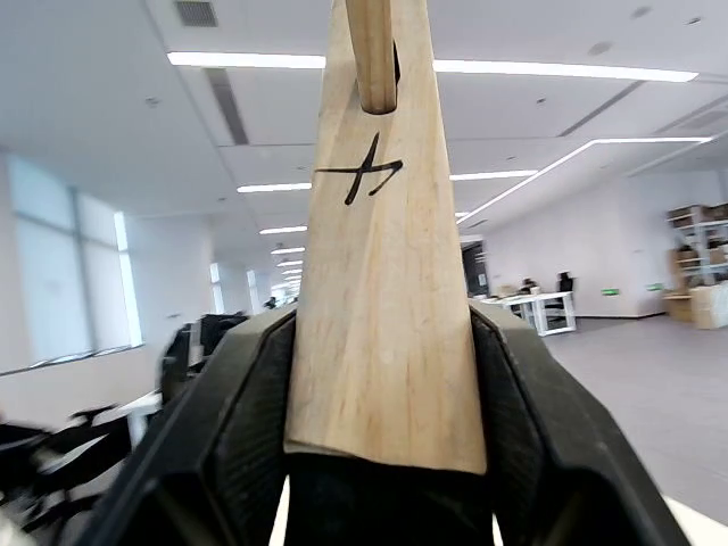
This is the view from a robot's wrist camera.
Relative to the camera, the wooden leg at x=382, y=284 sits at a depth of 8.0 cm.
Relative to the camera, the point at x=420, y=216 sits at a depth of 8.8 cm.
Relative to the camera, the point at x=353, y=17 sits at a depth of 8.4 cm.
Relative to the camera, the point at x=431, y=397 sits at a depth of 7.0 cm.
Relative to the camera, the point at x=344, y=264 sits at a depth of 8.4 cm.
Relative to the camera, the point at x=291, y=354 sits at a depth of 7.9 cm.
